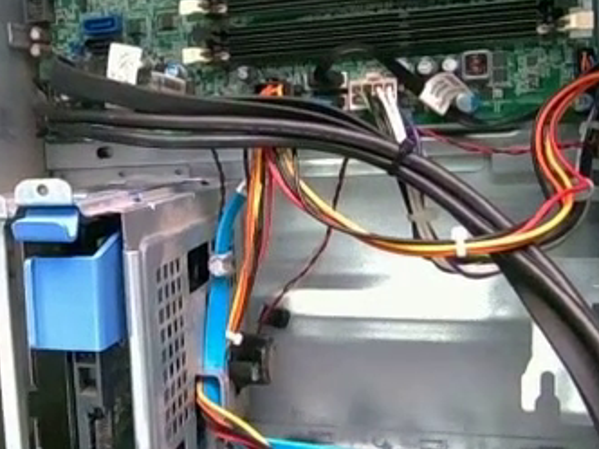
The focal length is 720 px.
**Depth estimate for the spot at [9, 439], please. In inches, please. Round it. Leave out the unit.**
8

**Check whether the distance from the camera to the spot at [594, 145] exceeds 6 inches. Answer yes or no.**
yes

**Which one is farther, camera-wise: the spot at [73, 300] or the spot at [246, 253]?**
spot at [246, 253]

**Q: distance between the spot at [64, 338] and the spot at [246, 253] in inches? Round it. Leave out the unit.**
4

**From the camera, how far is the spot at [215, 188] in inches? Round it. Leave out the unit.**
11

